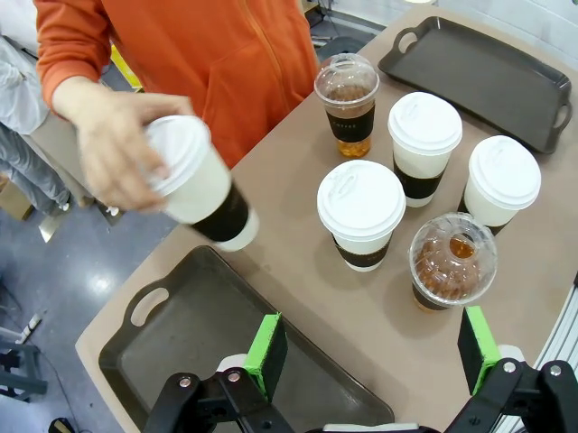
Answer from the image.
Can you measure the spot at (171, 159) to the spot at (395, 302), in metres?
about 0.337 metres
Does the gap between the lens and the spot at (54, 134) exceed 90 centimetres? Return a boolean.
true
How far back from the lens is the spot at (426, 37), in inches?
about 25.3 inches
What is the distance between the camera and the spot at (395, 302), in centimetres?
about 42.5 centimetres
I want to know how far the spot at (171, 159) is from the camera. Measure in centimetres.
about 27.0 centimetres
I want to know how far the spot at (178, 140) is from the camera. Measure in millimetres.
about 274 millimetres
